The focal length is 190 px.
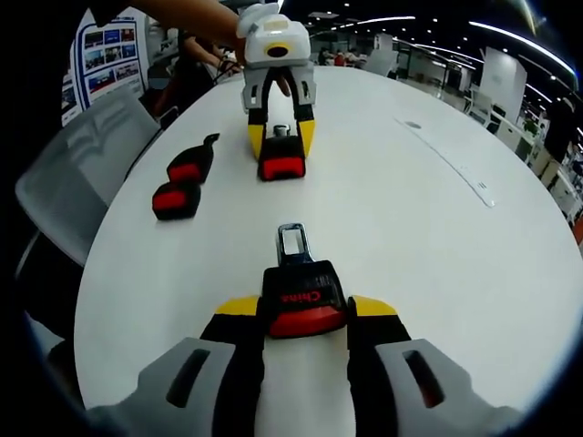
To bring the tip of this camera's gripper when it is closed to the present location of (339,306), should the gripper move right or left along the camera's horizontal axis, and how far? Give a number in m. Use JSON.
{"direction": "right", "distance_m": 0.020}

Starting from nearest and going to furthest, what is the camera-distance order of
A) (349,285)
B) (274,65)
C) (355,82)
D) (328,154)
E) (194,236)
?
(349,285) → (194,236) → (274,65) → (328,154) → (355,82)

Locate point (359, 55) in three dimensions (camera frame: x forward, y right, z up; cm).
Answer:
(328.4, 148.3, 377.6)

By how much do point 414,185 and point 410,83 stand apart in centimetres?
566.9

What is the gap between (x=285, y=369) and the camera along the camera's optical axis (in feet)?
0.298

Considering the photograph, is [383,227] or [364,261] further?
[383,227]

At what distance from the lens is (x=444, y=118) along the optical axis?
1.453 feet

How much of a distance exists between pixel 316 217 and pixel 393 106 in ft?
1.628

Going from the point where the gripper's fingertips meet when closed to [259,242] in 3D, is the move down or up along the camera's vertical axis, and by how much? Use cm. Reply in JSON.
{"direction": "up", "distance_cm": 3.7}

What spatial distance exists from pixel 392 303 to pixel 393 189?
0.131m

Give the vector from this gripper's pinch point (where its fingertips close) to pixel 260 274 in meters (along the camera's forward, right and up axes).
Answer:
(0.013, -0.032, 0.016)

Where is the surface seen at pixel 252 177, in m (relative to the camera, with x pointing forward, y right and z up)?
(0.220, -0.053, 0.042)

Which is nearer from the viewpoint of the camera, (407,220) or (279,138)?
(407,220)

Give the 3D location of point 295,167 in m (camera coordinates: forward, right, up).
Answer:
(0.204, -0.002, 0.049)

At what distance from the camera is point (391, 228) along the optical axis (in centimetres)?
16.4

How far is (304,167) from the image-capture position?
0.207 metres

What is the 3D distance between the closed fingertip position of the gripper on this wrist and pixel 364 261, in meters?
0.057

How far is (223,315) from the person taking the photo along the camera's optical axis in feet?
0.261

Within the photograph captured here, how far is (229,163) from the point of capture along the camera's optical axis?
0.807 ft

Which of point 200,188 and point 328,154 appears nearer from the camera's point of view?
point 200,188

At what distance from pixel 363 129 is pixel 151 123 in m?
0.550

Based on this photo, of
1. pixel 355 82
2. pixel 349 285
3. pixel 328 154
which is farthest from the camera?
pixel 355 82

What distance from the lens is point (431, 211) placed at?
176mm

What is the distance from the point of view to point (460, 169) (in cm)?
23.7

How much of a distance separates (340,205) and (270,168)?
83 mm

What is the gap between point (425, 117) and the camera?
1.341ft

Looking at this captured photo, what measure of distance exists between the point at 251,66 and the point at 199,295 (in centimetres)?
25.1
